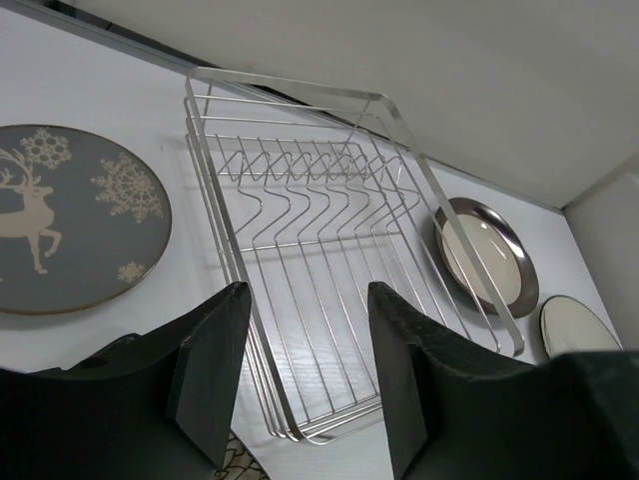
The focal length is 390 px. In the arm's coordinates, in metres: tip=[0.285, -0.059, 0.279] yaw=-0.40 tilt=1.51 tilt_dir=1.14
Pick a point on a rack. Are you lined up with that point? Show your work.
Rack: pixel (320, 205)
Spot straight below the gripper: (184, 419)
Gap right in the image ≈ 0.131 m
Gap up in the image ≈ 0.294 m
Image right, in the arm's axes = (cos(yaw), sin(yaw)) = (cos(-0.40), sin(-0.40)) = (0.921, -0.389)
Image up, in the arm's axes = (-sin(yaw), cos(yaw)) = (0.389, 0.921)
Move = gap right · image right + gap up · image up = 0.131 · (0.921, -0.389) + 0.294 · (0.389, 0.921) = (0.235, 0.220) m
Target = tip + move = (0.285, -0.059) + (0.235, 0.220) = (0.520, 0.161) m
Length of the move = √(0.235² + 0.220²) = 0.322 m
Lined up (within 0.02 m)? 0.322 ≥ 0.02, so no
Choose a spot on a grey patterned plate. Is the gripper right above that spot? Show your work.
Grey patterned plate: pixel (85, 209)
Spot straight below the gripper: (184, 419)
Gap right in the image ≈ -0.136 m
Gap up in the image ≈ 0.183 m
Image right, in the arm's axes = (cos(yaw), sin(yaw)) = (cos(-0.40), sin(-0.40)) = (0.921, -0.389)
Image up, in the arm's axes = (-sin(yaw), cos(yaw)) = (0.389, 0.921)
Move = gap right · image right + gap up · image up = -0.136 · (0.921, -0.389) + 0.183 · (0.389, 0.921) = (-0.054, 0.221) m
Target = tip + move = (0.285, -0.059) + (-0.054, 0.221) = (0.231, 0.162) m
Length of the move = √((-0.054)² + 0.221²) = 0.228 m
Lined up (within 0.02 m)? 0.228 ≥ 0.02, so no
